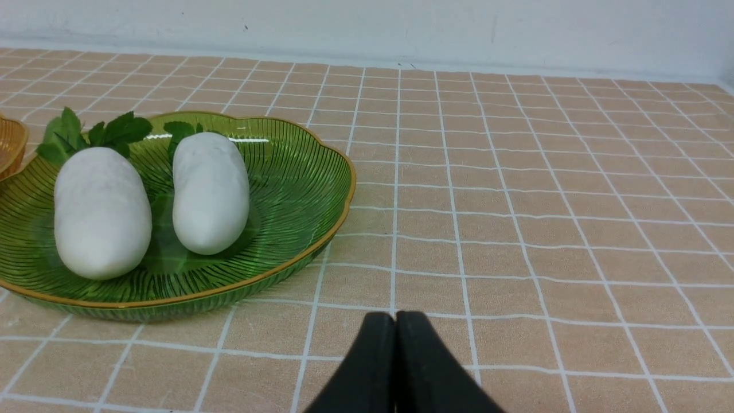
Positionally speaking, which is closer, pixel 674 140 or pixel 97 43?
pixel 674 140

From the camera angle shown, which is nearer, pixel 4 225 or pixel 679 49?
pixel 4 225

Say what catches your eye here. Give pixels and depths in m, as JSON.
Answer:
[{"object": "green plate", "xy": [304, 172], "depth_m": 0.425}]

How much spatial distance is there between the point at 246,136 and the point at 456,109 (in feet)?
0.860

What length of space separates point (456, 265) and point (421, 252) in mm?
27

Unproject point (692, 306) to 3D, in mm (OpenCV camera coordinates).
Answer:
(205, 59, 339)

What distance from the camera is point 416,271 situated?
0.354 m

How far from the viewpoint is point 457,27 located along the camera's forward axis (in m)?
0.699

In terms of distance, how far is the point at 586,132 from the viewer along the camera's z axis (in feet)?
1.828

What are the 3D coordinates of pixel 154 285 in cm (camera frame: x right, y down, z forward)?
(-14.1, 4.4, 32.9)

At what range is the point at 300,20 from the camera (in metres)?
0.708

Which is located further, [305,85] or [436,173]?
[305,85]

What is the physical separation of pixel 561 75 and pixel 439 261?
0.454 metres

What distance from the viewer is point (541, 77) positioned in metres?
0.699

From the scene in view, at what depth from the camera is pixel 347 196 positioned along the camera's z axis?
0.360 meters

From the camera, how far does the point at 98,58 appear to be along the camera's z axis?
2.268 ft

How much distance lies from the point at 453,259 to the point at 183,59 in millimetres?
515

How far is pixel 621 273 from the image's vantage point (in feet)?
1.197
